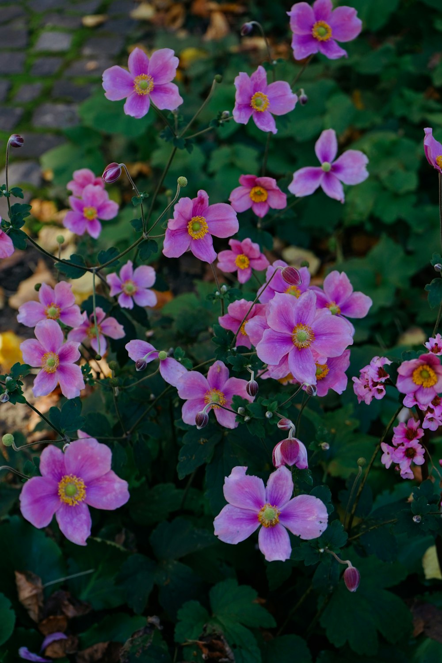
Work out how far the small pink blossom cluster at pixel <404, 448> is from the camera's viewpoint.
0.705 m
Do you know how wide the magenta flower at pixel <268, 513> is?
0.061 m
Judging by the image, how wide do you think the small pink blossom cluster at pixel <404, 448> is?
0.032 m
